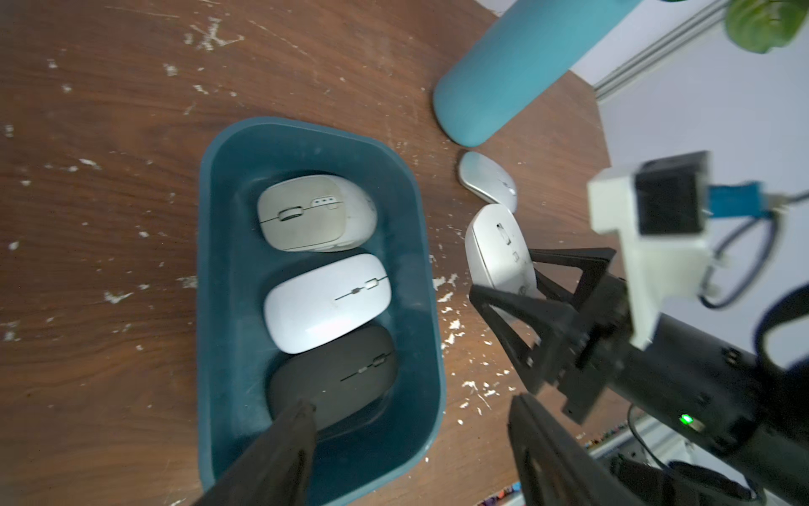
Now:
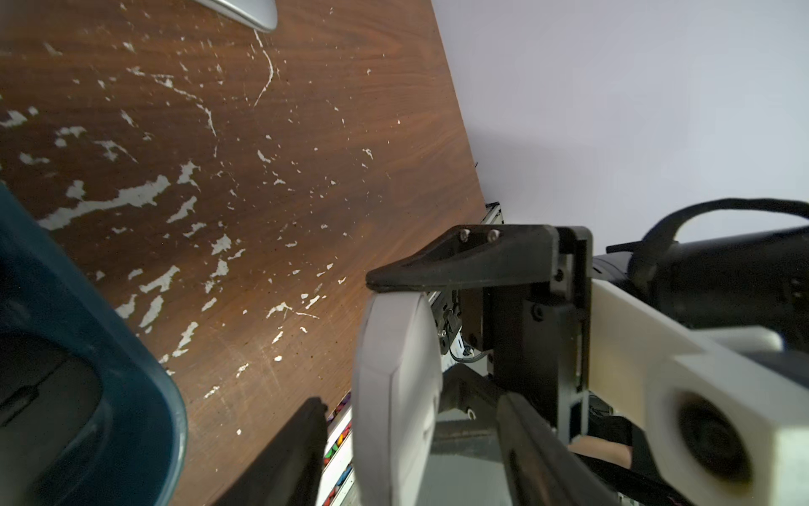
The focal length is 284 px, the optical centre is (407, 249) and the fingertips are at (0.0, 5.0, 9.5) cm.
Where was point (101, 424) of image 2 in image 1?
[388, 395]
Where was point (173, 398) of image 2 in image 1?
[443, 391]
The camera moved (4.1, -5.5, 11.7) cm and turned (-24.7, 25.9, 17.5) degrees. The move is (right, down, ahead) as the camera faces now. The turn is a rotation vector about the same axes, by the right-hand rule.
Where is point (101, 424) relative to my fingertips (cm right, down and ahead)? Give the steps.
Match in image 1: (388, 395)
Lens distortion: small
Corrected for the turn = (388, 395) rotated by (24.7, -25.9, -17.5) degrees = (285, 288)
Disparity in x = 285 - 101 = 184 px
Pixels from centre = 285 - 407 = -122 px
Depth = (focal length * move right - pixels from centre * move ahead) / disparity = (284 * 4.1 - (-122) * 11.7) / 184 = (1164.4 - (-1427.4)) / 184 = 2591.8 / 184 = 14.1 cm
Right of the camera ~ -15.2 cm
Down from the camera ~ 8.2 cm
Offset = (right, down, depth) - fingertips = (-15.2, 8.2, 14.1) - (0.0, 5.0, 9.5) = (-15.2, 3.2, 4.6) cm
Would closing now pinch that exact spot? no
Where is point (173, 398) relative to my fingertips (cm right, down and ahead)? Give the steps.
Match in image 1: (443, 391)
Lens distortion: small
Corrected for the turn = (443, 391) rotated by (24.7, -25.9, -17.5) degrees = (335, 263)
Disparity in x = 335 - 173 = 162 px
Pixels from centre = 335 - 407 = -72 px
Depth = (focal length * move right - pixels from centre * move ahead) / disparity = (284 * 4.1 - (-72) * 11.7) / 162 = (1164.4 - (-842.4)) / 162 = 2006.8 / 162 = 12.4 cm
Right of the camera ~ -10.3 cm
Down from the camera ~ 6.1 cm
Offset = (right, down, depth) - fingertips = (-10.3, 6.1, 12.4) - (0.0, 5.0, 9.5) = (-10.3, 1.1, 2.9) cm
Would closing now pinch that exact spot? no
